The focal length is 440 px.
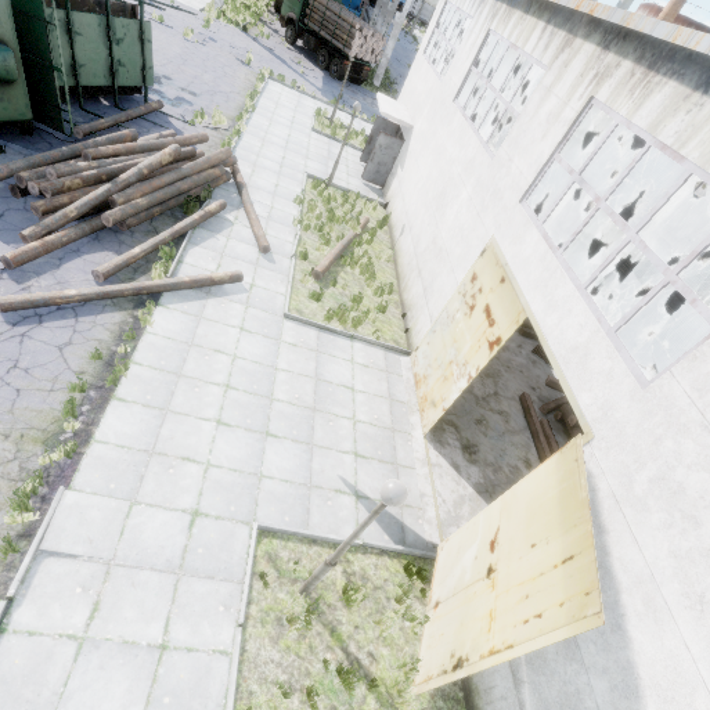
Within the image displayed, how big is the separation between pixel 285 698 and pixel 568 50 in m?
13.0

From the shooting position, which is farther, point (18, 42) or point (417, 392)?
point (18, 42)

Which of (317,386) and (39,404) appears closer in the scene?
(39,404)

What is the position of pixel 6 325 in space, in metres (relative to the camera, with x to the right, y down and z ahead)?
(-6.77, -0.54, 8.36)

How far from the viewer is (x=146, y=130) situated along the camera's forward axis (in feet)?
54.2

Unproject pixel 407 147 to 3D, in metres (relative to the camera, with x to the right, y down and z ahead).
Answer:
(2.18, -8.73, 19.74)

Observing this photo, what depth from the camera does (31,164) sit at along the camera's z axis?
10964 mm

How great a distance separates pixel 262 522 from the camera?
7435 millimetres

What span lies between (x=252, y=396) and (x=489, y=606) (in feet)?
19.9

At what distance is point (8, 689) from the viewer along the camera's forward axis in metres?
4.81

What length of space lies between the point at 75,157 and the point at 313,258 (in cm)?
710

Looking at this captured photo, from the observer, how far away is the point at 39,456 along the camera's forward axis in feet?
22.6

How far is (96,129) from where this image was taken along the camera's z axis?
1431cm

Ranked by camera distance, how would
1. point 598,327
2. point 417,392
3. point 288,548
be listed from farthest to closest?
1. point 417,392
2. point 288,548
3. point 598,327

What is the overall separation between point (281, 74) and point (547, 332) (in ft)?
95.2

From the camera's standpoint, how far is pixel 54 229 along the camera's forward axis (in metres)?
10.3

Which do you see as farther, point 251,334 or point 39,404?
point 251,334

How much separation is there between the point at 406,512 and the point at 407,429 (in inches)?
90.5

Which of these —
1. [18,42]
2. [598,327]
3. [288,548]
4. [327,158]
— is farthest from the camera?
[327,158]

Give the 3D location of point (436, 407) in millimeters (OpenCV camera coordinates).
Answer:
(1904, 1282, 10479)

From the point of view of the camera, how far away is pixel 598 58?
8.81 meters

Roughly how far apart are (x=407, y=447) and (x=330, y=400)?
213 centimetres

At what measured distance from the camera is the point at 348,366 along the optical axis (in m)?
11.6
